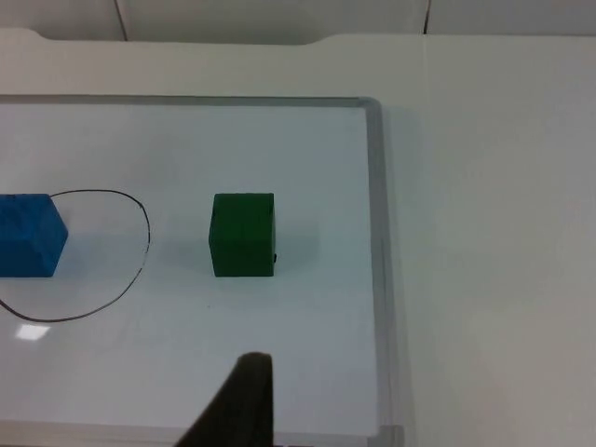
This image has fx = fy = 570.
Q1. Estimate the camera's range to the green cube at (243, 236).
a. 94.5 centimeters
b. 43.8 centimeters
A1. b. 43.8 centimeters

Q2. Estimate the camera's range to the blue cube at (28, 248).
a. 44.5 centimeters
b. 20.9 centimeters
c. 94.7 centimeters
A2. a. 44.5 centimeters

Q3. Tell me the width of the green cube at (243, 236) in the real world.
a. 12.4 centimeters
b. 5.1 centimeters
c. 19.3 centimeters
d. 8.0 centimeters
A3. b. 5.1 centimeters

